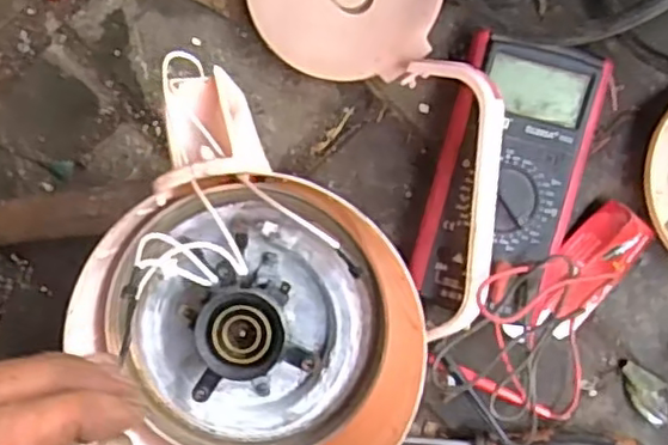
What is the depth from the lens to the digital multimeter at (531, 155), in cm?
48.0
